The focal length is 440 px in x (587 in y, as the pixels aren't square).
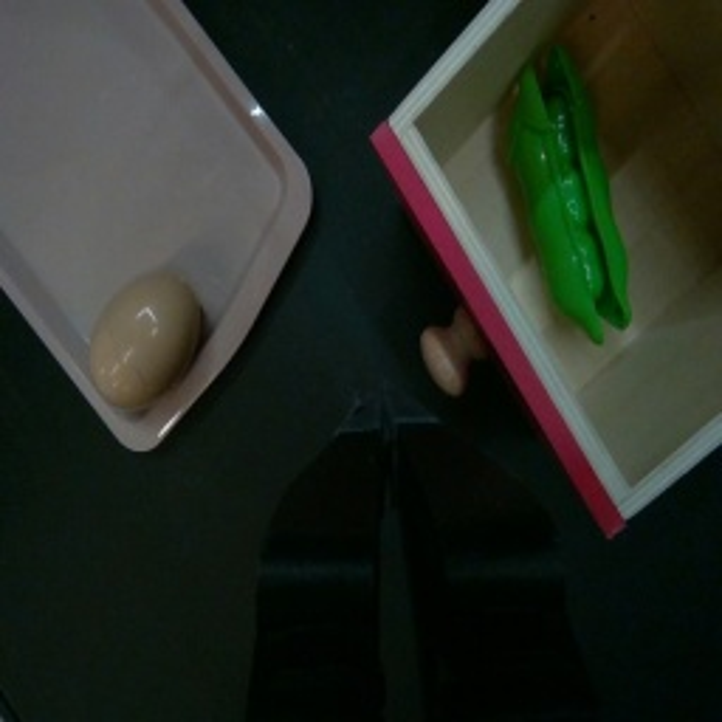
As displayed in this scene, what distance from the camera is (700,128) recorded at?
0.209 m

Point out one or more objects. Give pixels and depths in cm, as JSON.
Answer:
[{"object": "green vegetable", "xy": [562, 170], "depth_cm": 19.0}]

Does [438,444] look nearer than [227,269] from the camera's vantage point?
Yes

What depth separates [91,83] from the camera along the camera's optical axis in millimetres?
258

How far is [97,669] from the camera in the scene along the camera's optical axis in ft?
0.882

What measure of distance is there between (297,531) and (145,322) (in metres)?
0.173

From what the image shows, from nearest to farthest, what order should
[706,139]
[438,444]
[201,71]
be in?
1. [438,444]
2. [706,139]
3. [201,71]

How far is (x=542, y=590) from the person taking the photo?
0.232 feet

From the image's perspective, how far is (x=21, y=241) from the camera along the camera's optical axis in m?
0.267

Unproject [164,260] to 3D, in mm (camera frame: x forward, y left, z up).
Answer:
(254, 112, 44)

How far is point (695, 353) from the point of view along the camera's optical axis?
0.545ft

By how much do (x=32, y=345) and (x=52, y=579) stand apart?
109 millimetres

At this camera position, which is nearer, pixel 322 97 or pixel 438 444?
pixel 438 444

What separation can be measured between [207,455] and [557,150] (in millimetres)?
215

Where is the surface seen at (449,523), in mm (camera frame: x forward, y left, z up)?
(79, -16, -21)

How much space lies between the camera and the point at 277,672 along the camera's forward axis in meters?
0.068

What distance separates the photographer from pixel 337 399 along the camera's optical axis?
0.801 feet

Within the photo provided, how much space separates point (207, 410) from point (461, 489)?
0.653 ft
